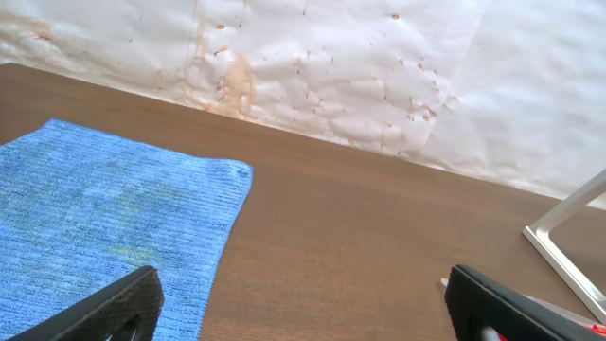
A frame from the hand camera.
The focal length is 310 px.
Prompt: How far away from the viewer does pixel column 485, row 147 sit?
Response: 622 mm

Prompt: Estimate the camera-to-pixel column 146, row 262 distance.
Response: 281 mm

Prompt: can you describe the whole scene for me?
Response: a blue cloth lies on the left side of a brown tabletop, with a wrinkled, stained white covering behind it. on the right there's part of a white frame, with a bit of something red near the bottom corner. two dark gripper fingers poke in from the bottom.

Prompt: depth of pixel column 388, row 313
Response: 304 mm

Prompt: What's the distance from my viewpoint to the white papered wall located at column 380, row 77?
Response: 566 mm

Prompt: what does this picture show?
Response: a gripper's view of a brown table with a blue cloth on it, part of a white frame at the right and a white papery surface behind.

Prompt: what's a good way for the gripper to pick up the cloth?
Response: pinch a edge or corner and lift gently

